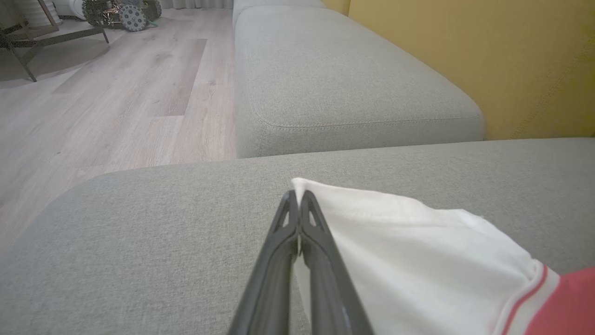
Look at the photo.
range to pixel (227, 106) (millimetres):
1076
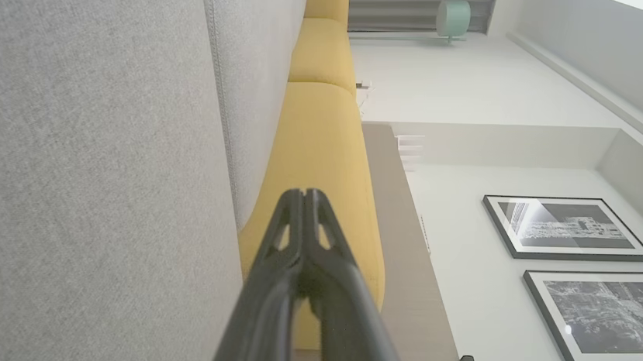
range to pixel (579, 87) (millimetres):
2602
